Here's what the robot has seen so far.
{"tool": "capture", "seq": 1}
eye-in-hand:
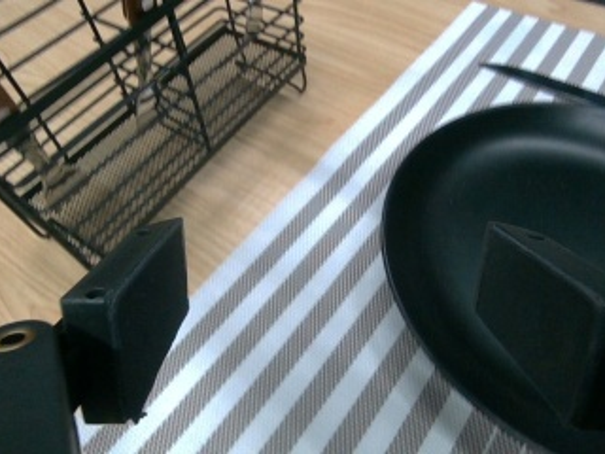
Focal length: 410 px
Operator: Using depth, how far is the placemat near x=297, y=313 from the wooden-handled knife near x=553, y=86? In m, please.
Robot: 0.257 m
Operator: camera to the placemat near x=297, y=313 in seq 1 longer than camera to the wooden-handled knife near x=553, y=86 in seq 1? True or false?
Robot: False
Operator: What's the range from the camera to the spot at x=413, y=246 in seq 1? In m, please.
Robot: 0.224 m
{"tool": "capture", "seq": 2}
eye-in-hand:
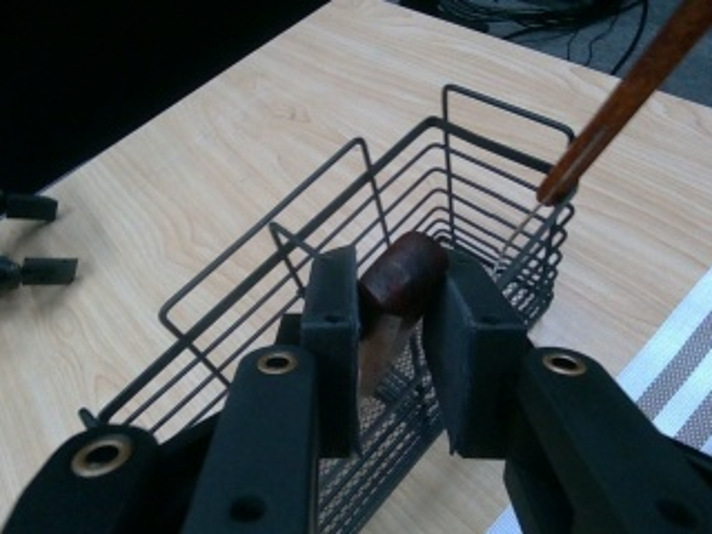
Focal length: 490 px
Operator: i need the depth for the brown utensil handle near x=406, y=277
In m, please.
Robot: 0.092 m
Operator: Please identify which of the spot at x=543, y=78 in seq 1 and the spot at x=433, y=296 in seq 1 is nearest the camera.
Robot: The spot at x=433, y=296 in seq 1
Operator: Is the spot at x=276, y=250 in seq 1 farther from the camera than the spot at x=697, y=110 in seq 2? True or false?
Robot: False
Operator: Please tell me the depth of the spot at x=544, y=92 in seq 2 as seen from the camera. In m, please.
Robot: 0.426 m
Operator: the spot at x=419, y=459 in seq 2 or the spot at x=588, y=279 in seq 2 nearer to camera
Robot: The spot at x=419, y=459 in seq 2
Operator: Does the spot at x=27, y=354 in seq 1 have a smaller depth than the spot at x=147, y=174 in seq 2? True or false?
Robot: True
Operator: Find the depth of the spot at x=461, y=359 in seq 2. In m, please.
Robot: 0.079 m
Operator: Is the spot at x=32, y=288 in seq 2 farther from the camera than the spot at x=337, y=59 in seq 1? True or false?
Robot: True
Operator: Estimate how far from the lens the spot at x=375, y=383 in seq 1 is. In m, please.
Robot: 0.203 m
